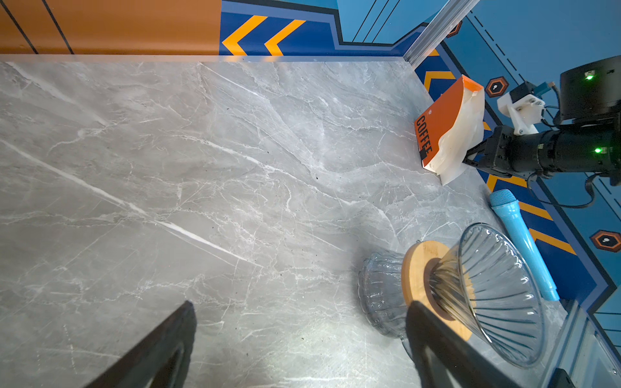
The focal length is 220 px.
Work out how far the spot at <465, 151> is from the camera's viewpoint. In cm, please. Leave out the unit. 44
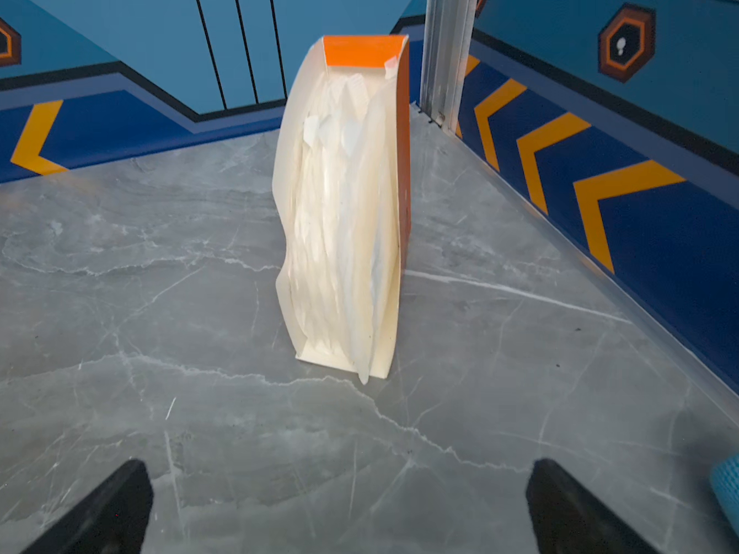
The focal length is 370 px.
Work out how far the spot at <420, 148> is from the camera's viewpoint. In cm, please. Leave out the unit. 39
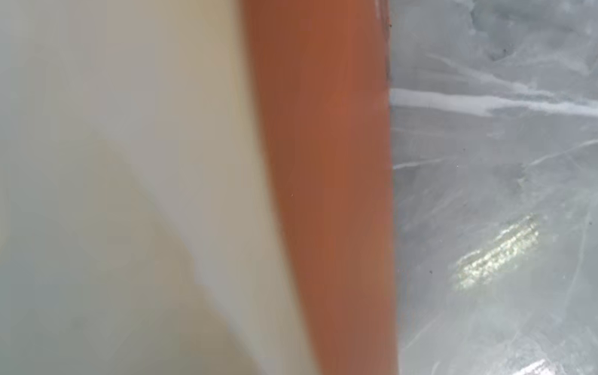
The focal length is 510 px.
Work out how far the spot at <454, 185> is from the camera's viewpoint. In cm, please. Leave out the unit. 15
